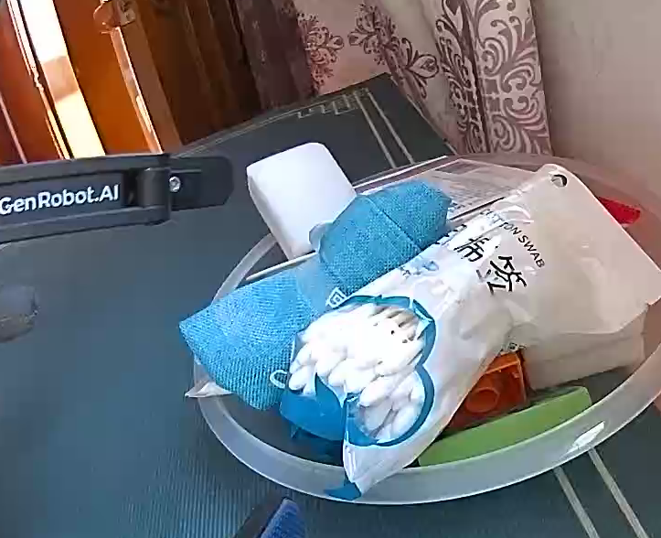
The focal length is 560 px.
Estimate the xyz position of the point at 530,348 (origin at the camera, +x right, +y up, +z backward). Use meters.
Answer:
(0.070, -0.028, -0.188)

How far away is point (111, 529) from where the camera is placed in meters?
0.225

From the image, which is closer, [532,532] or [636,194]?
[532,532]

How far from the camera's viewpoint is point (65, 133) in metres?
1.524

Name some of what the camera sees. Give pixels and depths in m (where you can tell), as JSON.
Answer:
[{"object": "flat block", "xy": [515, 429], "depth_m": 0.162}, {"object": "small brick", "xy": [501, 383], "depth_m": 0.191}, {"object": "cloth pouch", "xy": [314, 296]}]

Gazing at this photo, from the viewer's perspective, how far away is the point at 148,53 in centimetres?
72.8

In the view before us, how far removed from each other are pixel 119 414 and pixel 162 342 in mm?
56

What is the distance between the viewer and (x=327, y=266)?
19.8 cm

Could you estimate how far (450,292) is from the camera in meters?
0.162

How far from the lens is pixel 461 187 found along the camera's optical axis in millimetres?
253

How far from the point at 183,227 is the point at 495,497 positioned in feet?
1.210

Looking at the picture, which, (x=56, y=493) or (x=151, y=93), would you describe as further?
(x=151, y=93)

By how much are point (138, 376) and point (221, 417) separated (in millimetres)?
131

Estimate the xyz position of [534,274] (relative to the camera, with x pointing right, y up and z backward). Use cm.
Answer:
(6.5, -0.1, -17.2)

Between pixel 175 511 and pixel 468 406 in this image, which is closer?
pixel 468 406

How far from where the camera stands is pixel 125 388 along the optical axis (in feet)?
1.018

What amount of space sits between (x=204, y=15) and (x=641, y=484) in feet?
3.135

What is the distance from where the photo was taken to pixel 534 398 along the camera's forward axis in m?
0.194
